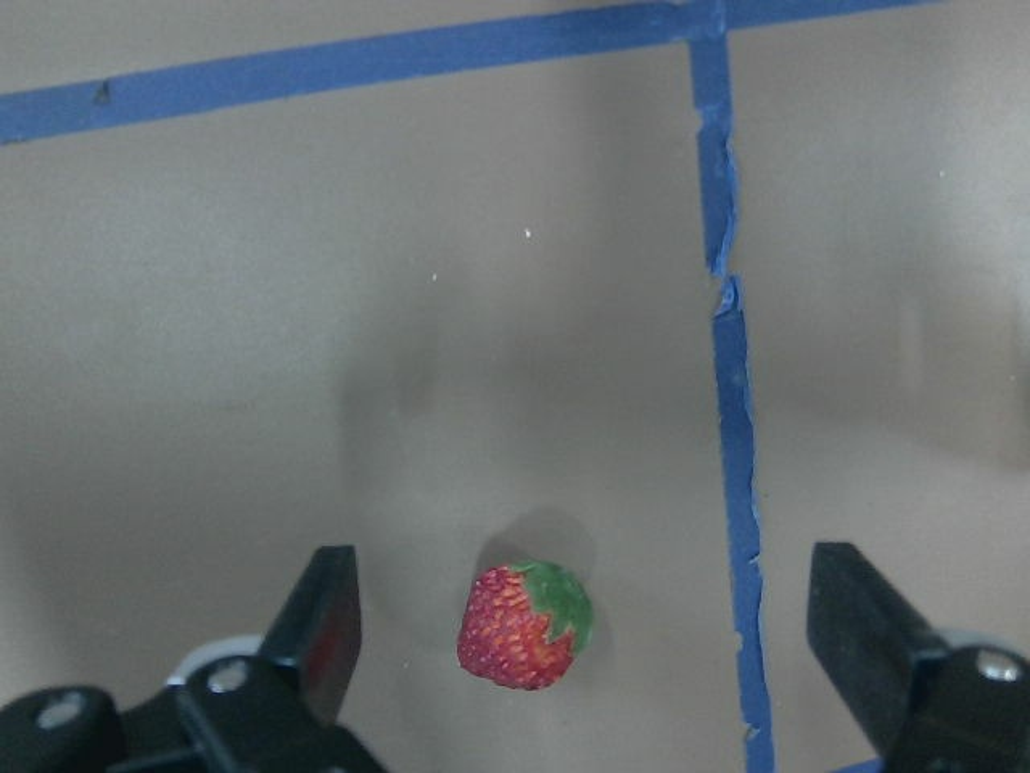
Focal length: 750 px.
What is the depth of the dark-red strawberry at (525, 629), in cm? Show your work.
Real span ≈ 3.1 cm
Edge pixels: (511, 686), (543, 563)
Span in the image = sqrt((543 - 511)^2 + (686 - 563)^2) = 127 px
Distance = focal length * real span / span in the image = 750 * 3.1 / 127 = 18.3 cm
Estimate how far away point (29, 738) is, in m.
0.088
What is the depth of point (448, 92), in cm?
17.5
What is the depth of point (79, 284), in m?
0.172
